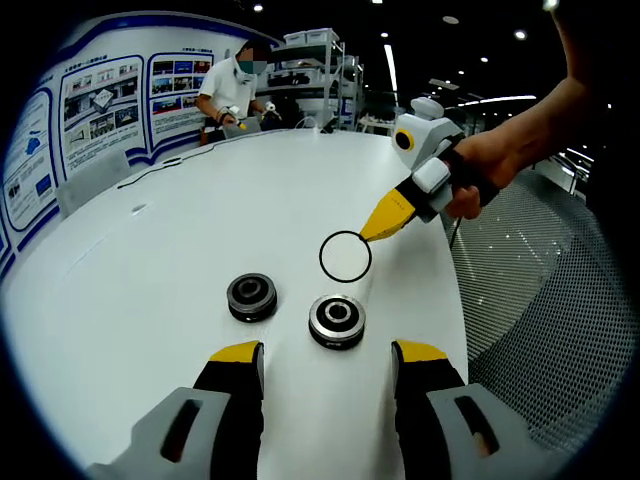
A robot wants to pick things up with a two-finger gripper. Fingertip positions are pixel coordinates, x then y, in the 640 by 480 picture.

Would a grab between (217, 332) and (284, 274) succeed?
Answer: Yes

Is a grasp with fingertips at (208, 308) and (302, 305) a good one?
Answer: Yes

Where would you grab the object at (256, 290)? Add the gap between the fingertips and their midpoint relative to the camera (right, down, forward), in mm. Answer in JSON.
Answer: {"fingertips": [[218, 310], [287, 290]], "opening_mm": 66, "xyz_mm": [-62, 48, 172]}

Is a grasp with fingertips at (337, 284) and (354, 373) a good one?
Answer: Yes

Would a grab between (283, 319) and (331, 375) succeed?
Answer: No

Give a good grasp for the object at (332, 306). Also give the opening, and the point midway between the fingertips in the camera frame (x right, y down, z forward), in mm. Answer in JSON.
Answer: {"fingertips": [[297, 317], [376, 328]], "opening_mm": 64, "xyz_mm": [10, 62, 158]}

